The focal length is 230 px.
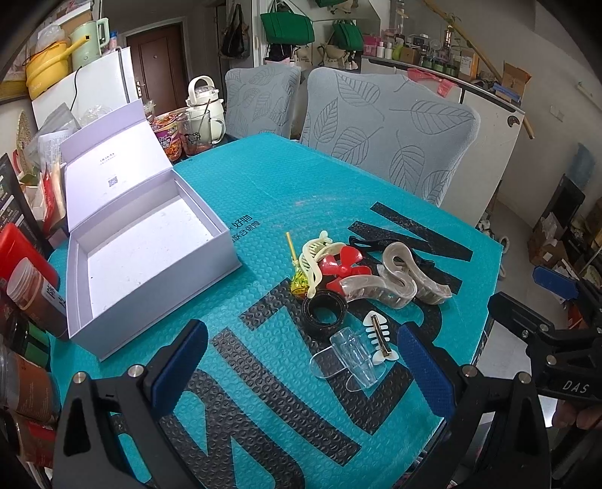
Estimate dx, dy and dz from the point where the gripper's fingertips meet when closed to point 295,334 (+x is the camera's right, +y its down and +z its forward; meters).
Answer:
(-0.003, 0.043, 0.085)

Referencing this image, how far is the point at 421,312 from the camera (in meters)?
0.23

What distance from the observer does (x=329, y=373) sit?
0.618ft

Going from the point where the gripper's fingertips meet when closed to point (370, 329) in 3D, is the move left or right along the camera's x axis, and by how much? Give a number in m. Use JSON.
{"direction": "right", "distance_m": 0.069}

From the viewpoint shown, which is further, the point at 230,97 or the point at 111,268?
the point at 230,97

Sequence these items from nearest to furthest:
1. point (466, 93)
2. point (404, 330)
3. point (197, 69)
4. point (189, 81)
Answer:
point (404, 330)
point (466, 93)
point (197, 69)
point (189, 81)

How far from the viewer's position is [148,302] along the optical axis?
0.20m

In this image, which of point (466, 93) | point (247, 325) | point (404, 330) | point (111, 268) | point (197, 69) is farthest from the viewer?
point (197, 69)

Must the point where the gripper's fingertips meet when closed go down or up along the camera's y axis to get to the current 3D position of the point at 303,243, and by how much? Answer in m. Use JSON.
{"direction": "up", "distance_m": 0.049}

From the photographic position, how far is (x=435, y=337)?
8.00 inches

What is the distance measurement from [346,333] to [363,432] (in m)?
0.10

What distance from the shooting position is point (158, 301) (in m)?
0.20

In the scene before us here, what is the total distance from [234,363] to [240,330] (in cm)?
3.5

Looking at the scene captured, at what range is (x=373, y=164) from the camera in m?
0.50

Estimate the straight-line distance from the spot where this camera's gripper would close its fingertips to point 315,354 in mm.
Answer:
92

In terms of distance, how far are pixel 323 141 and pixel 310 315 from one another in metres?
0.50

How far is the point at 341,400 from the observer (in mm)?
171

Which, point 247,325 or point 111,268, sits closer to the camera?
point 247,325

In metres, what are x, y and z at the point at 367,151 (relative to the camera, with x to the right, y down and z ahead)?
(0.161, -0.246, 0.495)

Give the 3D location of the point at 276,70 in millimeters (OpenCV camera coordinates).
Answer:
(-86, -690, 661)

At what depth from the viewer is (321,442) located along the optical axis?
14.5 centimetres

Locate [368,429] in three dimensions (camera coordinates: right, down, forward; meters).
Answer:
(0.059, 0.150, 0.149)

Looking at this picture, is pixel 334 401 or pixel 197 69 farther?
pixel 197 69

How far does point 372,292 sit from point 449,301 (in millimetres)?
105

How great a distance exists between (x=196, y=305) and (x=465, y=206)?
5.404ft

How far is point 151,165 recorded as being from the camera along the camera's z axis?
0.32m

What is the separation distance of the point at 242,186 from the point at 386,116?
0.37 meters
